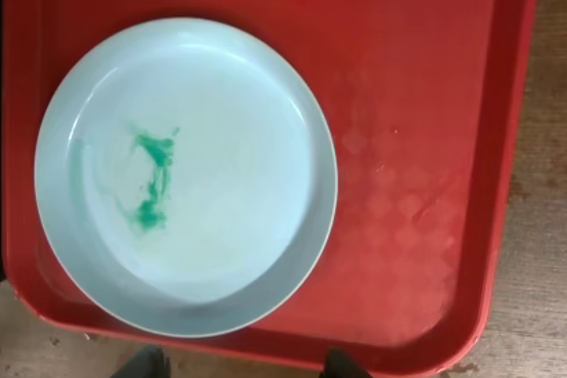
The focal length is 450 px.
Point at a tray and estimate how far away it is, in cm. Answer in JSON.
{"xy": [399, 31], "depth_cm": 25.1}
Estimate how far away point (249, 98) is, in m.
0.270
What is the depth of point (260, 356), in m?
0.274
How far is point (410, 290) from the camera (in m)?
0.264
